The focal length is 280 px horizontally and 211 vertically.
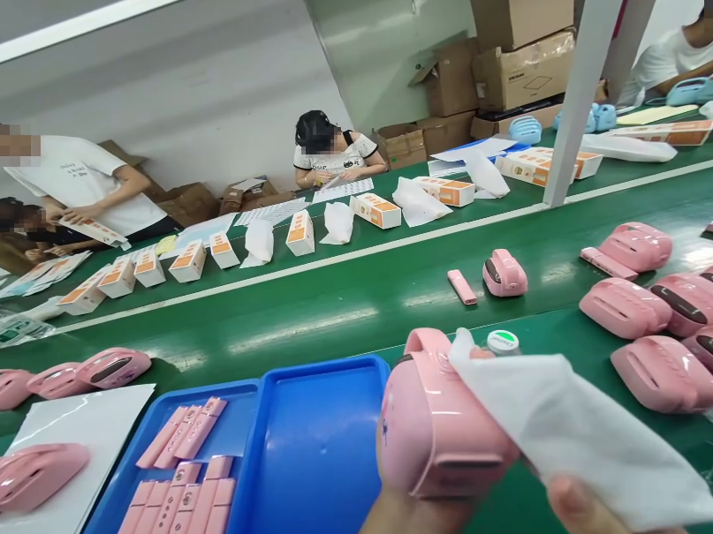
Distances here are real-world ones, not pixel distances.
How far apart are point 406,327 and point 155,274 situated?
1013mm

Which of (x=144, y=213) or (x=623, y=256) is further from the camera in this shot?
(x=144, y=213)

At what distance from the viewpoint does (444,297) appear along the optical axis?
66.0cm

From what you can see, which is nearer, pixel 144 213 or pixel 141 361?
pixel 141 361

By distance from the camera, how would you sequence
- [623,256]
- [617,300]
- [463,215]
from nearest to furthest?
[617,300]
[623,256]
[463,215]

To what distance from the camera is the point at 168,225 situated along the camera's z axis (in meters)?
1.651

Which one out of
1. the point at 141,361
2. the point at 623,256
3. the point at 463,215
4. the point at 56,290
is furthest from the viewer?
the point at 56,290

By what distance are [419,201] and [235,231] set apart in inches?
34.21

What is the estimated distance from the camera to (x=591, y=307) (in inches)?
19.47

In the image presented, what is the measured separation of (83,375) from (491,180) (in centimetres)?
139.7

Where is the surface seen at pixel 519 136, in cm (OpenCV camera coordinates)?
(74.4, -79.4, 121.3)

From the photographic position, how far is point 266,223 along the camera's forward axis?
1138 millimetres

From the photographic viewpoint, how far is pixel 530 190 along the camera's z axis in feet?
3.177

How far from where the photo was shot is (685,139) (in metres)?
0.863

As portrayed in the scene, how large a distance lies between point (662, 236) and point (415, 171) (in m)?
2.722

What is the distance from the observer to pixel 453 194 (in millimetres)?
938

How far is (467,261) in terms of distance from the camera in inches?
29.27

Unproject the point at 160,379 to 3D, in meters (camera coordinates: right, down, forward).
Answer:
(-0.497, 0.376, 0.730)

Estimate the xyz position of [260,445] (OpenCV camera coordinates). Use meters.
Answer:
(-0.165, 0.406, 0.498)

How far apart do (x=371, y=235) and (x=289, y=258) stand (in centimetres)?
31.8

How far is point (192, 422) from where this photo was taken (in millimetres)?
569

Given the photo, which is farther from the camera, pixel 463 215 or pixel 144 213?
pixel 144 213

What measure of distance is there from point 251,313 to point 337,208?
0.586 metres
